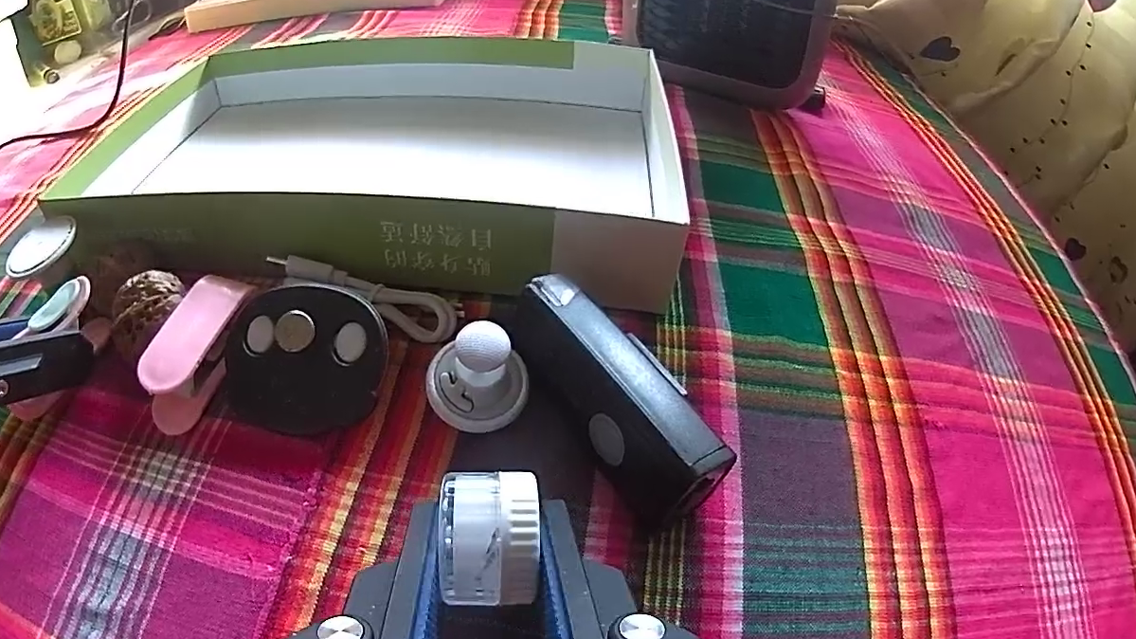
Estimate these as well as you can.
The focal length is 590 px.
**Is the 4 centimetres finger gap wide enough to fit the small white round container near (489, 538)? Yes or no?**
yes

**In the image, should the small white round container near (489, 538) move up or down to reach the white knob?**
up

